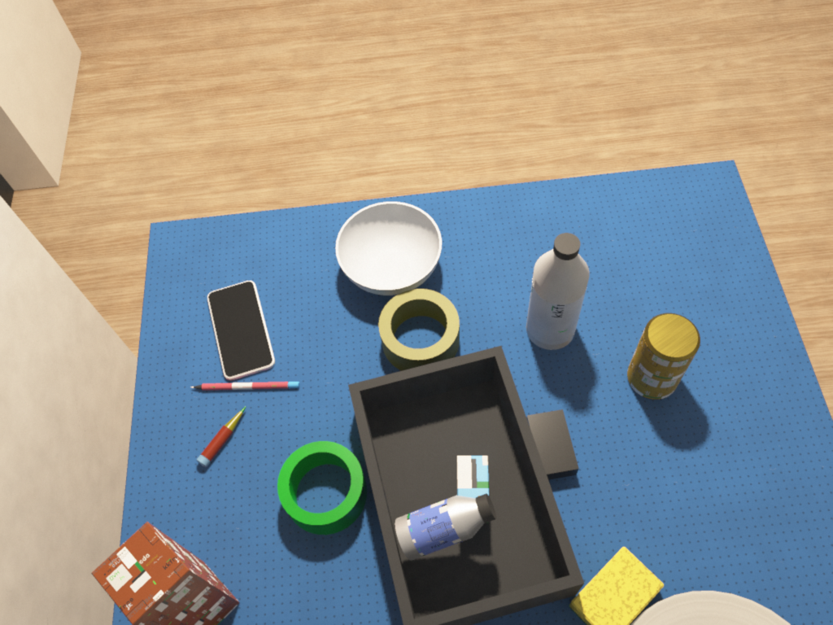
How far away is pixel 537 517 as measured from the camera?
3.122 ft

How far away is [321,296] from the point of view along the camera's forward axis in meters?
1.127

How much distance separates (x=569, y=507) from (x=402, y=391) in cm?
25.2

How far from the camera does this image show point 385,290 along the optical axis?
105.9 cm

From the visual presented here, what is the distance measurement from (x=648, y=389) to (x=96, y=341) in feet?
3.220

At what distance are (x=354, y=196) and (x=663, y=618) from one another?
139.4 cm

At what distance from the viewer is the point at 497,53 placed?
225.6 cm

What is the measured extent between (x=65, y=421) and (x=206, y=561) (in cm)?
46.6

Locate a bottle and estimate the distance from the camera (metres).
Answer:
(442,524), 0.858 metres

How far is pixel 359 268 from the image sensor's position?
1135 mm

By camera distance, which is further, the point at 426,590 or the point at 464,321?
the point at 464,321

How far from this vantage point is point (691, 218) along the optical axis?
1157 millimetres

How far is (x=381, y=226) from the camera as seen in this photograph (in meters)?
1.154

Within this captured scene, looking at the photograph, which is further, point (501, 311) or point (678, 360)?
point (501, 311)

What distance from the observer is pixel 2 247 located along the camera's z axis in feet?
3.717

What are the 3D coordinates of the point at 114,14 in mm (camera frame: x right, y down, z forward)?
(-946, -933, 2435)

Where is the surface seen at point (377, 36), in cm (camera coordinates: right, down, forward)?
(-11.5, -82.3, 231.9)

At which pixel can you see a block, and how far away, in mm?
(554, 443), 972 mm

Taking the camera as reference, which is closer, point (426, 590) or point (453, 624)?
point (453, 624)
